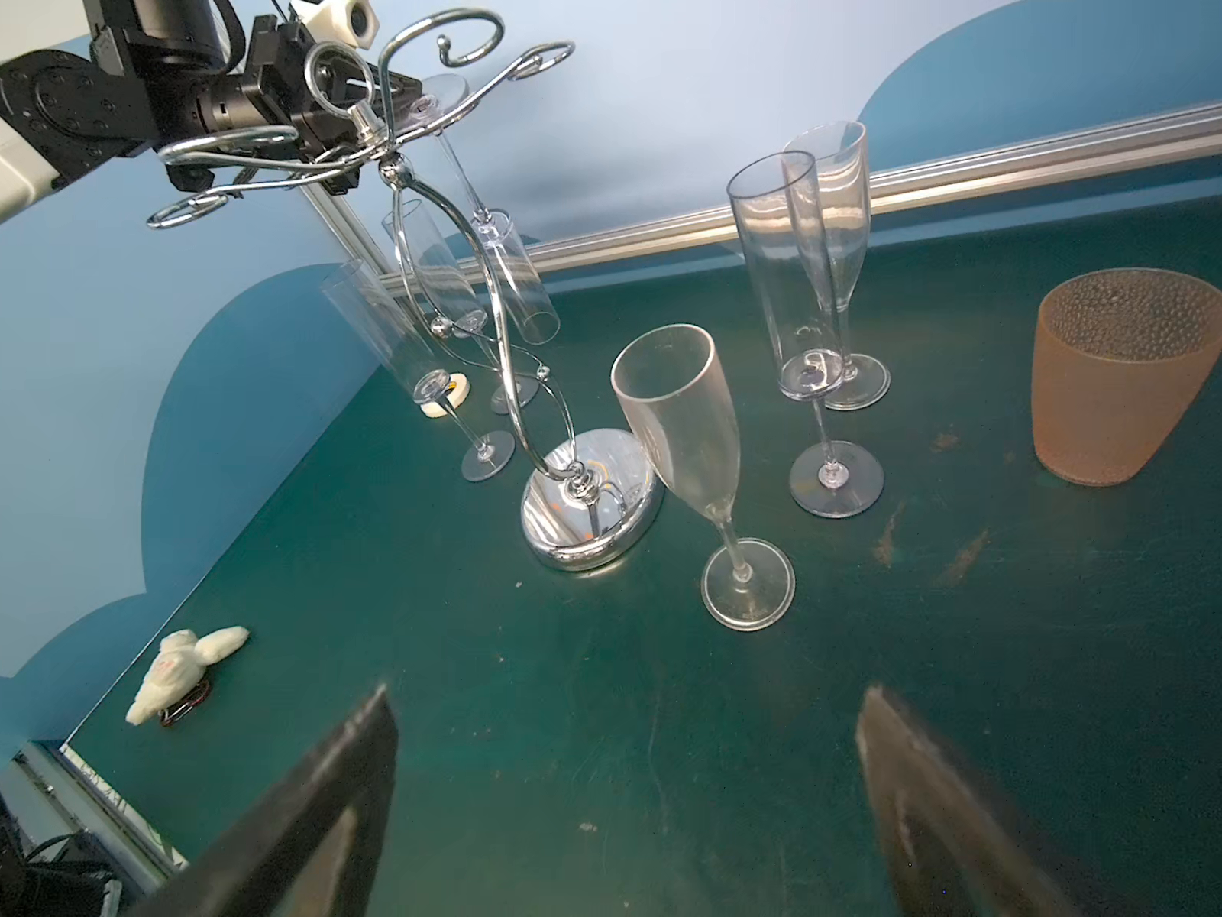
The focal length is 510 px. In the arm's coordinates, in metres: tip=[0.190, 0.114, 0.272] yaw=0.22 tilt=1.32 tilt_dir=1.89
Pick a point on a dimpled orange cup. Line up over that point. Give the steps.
Dimpled orange cup: pixel (1134, 329)
Where the gripper would land: (803, 908)
Gap right in the image ≈ 0.270 m
Gap up in the image ≈ 0.225 m
Image right, in the arm's axes = (cos(yaw), sin(yaw)) = (cos(0.22), sin(0.22)) = (0.976, 0.218)
Image up, in the arm's axes = (-sin(yaw), cos(yaw)) = (-0.218, 0.976)
Move = gap right * image right + gap up * image up = 0.270 * (0.976, 0.218) + 0.225 * (-0.218, 0.976) = (0.214, 0.278) m
Goal = tip + move = (0.190, 0.114) + (0.214, 0.278) = (0.404, 0.392) m
Length of the move = sqrt(0.214^2 + 0.278^2) = 0.351 m
Lined up to begin with (within 0.02 m)? 0.351 >= 0.02, so no
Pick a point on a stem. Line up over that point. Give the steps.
Stem: pixel (742, 565)
Where the gripper would land: (803, 908)
Gap right in the image ≈ 0.006 m (measured in the arm's xy plane; from this camera angle, the point appears left of the landing spot)
Gap up in the image ≈ 0.180 m
Image right, in the arm's axes = (cos(yaw), sin(yaw)) = (cos(0.22), sin(0.22)) = (0.976, 0.218)
Image up, in the arm's axes = (-sin(yaw), cos(yaw)) = (-0.218, 0.976)
Move = gap right * image right + gap up * image up = 0.006 * (0.976, 0.218) + 0.180 * (-0.218, 0.976) = (-0.033, 0.177) m
Goal = tip + move = (0.190, 0.114) + (-0.033, 0.177) = (0.157, 0.291) m
Length of the move = sqrt((-0.033)^2 + 0.177^2) = 0.180 m
Lined up to begin with (within 0.02 m)? 0.180 >= 0.02, so no
